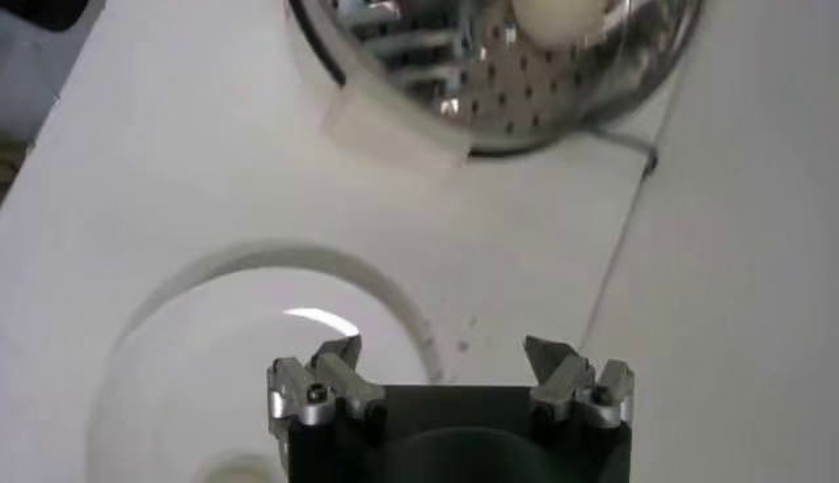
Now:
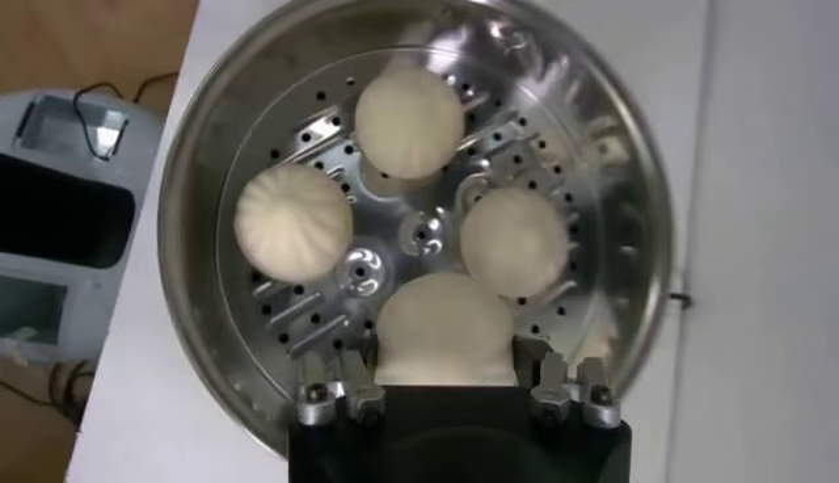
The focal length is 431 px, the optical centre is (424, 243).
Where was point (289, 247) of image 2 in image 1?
out of view
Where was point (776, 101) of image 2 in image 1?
out of view
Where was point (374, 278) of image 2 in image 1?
out of view
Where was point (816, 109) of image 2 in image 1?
out of view
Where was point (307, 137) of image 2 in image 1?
out of view
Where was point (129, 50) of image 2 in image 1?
out of view
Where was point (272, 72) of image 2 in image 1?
out of view
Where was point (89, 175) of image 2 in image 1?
out of view
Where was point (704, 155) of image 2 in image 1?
[697, 33]
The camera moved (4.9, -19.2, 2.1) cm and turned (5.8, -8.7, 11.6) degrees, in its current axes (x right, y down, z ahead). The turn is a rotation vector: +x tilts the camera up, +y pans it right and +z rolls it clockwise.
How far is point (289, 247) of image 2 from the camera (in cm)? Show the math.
Same point in image 1: out of view, so can't triangulate
Estimated depth ≈ 25.5 cm
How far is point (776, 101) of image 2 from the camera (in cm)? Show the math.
Same point in image 1: out of view, so can't triangulate
Estimated depth ≈ 43.8 cm
